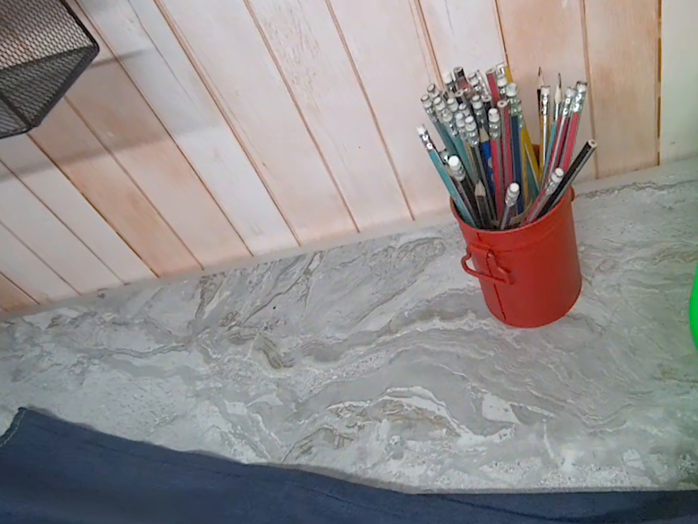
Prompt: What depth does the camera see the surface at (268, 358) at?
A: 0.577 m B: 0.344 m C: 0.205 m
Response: A

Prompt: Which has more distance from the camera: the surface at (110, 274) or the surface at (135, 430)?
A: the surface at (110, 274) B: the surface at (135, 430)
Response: A

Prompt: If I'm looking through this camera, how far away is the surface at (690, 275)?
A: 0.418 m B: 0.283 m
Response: A

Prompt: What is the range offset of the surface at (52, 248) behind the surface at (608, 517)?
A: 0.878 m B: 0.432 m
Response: B

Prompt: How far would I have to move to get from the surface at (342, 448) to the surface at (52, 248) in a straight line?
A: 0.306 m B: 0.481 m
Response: B

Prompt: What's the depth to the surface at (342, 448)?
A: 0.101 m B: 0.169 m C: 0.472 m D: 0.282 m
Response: C

